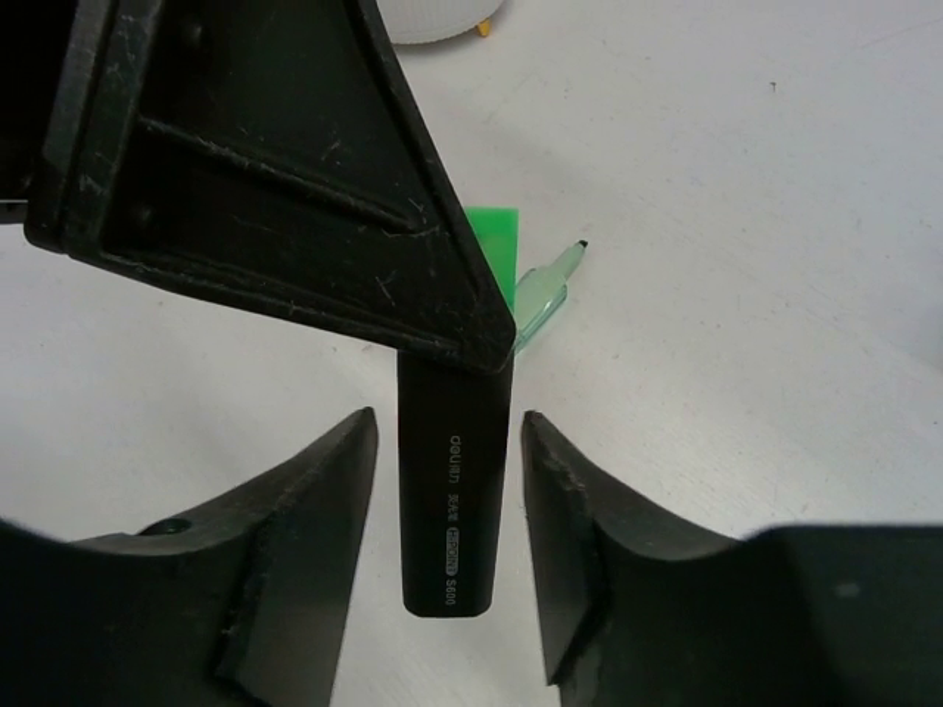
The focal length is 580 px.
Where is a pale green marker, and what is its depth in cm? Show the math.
Position in the image: (541, 287)
Edges: (524, 274), (560, 305)
Size in pixels = sqrt((560 - 524)^2 + (305 - 274)^2) = 48 px
Physical size: about 2.7 cm
Depth = focal length * physical size / size in pixels = 580 * 2.7 / 48 = 32.6 cm
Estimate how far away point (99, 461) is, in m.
0.315
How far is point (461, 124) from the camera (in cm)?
40.9
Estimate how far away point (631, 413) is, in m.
0.296
